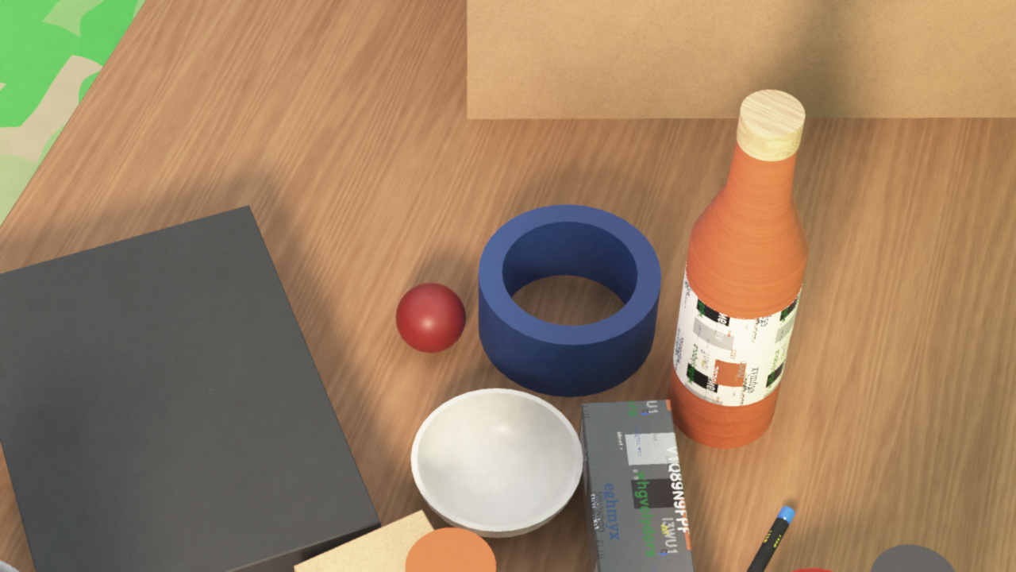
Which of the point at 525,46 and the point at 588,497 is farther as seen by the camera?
the point at 525,46

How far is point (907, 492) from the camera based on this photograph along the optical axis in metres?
1.003

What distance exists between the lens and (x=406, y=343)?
1062 millimetres

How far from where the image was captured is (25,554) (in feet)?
3.181

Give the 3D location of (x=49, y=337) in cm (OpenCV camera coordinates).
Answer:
(-24.9, 2.8, 100.4)

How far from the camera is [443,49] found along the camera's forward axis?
1.217m

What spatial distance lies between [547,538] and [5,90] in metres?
1.693

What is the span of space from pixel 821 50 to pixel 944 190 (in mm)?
116

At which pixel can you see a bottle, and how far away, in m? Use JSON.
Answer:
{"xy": [742, 284], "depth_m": 0.912}

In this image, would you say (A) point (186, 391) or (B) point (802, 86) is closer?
(A) point (186, 391)

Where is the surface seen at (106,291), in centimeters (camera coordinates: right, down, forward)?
(-22.2, 0.3, 102.5)

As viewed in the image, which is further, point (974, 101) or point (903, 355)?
point (974, 101)

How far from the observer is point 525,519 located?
980mm

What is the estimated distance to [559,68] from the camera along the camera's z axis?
114.5cm

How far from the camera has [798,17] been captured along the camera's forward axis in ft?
3.662

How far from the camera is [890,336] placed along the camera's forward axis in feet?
3.514

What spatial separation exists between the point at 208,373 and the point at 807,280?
0.358 m

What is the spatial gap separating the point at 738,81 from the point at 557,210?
0.170 metres
